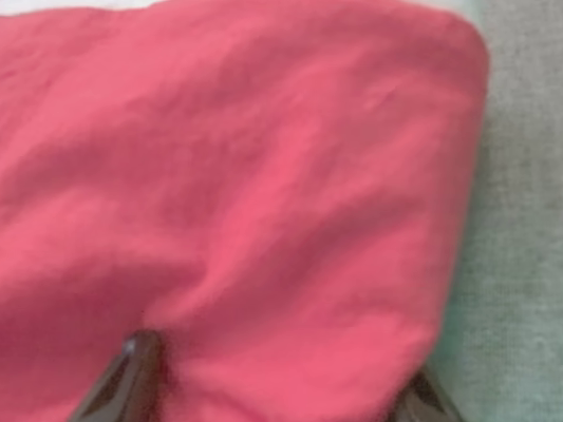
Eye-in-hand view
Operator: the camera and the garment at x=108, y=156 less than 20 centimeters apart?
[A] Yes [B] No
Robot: [A]
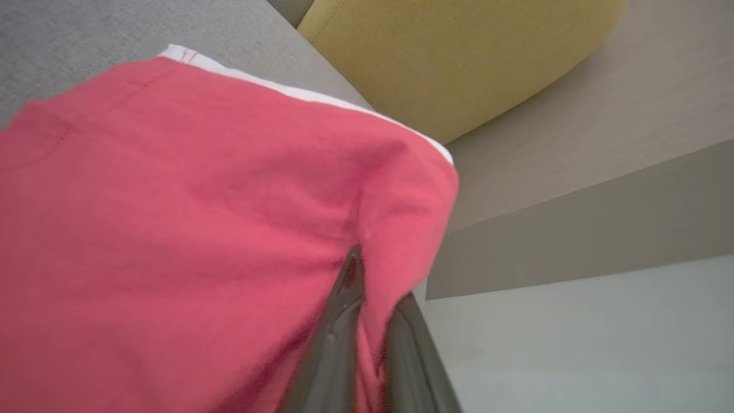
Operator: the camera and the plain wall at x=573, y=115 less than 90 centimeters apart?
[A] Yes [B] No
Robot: [A]
